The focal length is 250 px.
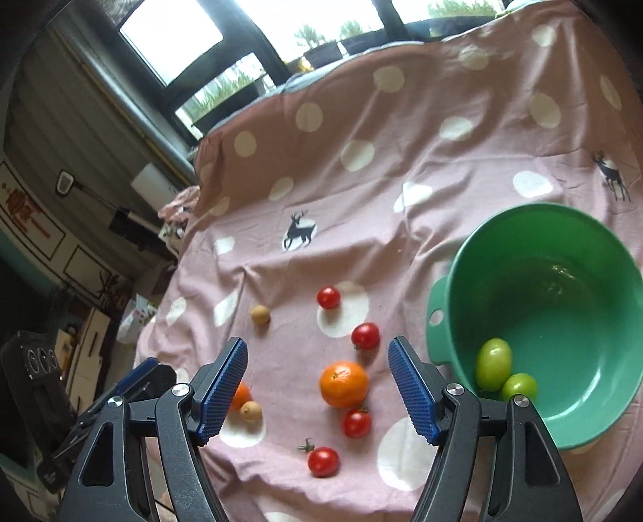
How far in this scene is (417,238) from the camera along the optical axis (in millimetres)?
266

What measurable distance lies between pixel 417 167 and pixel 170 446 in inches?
16.66

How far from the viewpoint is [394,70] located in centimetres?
36.8

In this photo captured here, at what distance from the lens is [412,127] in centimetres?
38.0

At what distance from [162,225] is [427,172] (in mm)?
1439

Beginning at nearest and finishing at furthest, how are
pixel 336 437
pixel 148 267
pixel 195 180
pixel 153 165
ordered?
pixel 336 437, pixel 153 165, pixel 195 180, pixel 148 267

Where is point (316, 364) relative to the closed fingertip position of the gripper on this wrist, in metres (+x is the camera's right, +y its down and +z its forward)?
(-0.006, 0.066, 0.144)

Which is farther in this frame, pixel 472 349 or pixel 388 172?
pixel 388 172

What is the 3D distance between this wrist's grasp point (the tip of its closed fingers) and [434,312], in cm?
9.2

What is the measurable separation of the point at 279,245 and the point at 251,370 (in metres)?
0.22

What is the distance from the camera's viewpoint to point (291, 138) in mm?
515

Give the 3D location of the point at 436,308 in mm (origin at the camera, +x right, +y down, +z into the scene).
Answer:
(86, 24, 168)

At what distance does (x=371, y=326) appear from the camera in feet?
0.81

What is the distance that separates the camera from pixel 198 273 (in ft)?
1.68

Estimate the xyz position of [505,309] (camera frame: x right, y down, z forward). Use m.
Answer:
(0.184, 0.034, 0.195)

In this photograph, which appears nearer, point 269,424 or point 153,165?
point 269,424

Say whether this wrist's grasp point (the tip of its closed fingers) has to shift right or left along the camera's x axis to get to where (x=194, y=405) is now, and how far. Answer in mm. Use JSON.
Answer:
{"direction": "left", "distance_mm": 44}

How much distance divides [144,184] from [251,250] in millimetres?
934

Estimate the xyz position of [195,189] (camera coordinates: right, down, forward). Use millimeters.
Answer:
(-436, -301, 749)

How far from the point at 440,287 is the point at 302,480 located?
212mm

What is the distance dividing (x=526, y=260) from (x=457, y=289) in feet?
0.36

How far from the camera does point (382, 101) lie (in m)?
0.40

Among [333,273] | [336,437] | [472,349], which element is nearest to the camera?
[472,349]

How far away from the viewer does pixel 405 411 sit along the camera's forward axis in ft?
0.63

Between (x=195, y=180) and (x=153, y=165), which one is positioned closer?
(x=153, y=165)

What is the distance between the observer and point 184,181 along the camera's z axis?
43.38 inches

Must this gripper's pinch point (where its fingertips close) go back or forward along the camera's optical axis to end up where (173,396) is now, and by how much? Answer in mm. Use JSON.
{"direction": "back", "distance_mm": 62}
